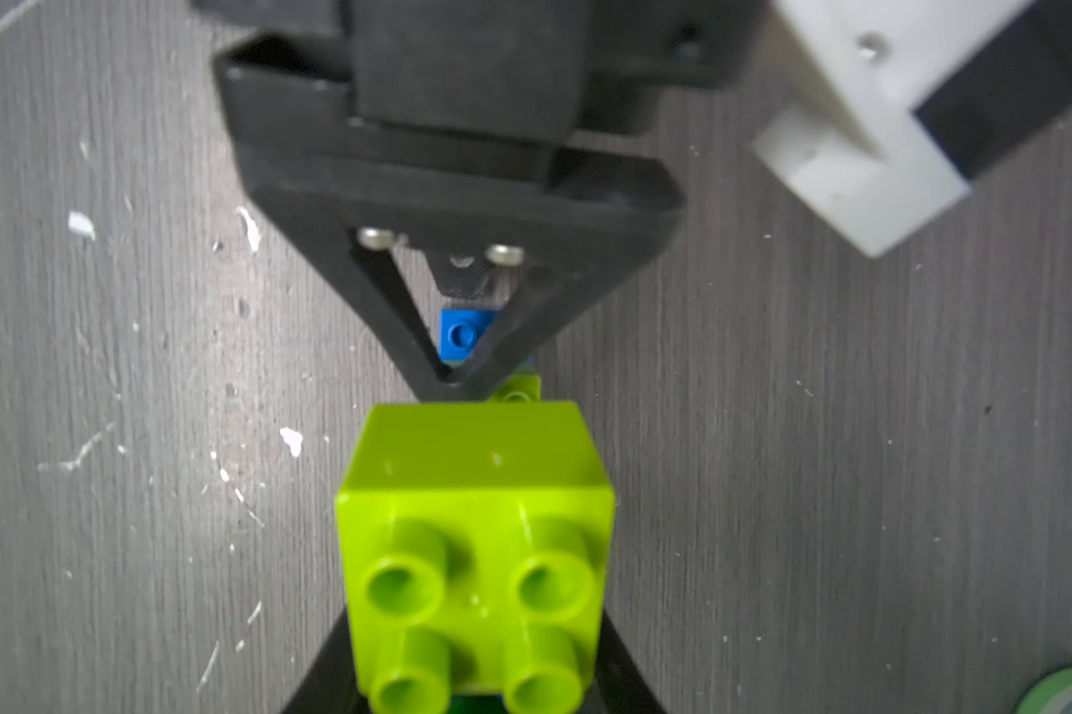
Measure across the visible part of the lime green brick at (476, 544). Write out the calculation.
Physical size ≈ 3.6 cm
Endpoints: (340, 544), (610, 544)
Size in the image = 610 - 340 = 270 px
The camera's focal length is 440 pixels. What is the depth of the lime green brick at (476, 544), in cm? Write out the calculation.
Depth = focal length * physical size / size in the image = 440 * 3.6 / 270 = 5.9 cm
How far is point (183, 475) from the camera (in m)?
0.169
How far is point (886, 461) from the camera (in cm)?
17.7
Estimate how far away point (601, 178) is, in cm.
6.4
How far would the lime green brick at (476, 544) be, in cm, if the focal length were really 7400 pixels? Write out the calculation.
Depth = focal length * physical size / size in the image = 7400 * 3.6 / 270 = 98.7 cm
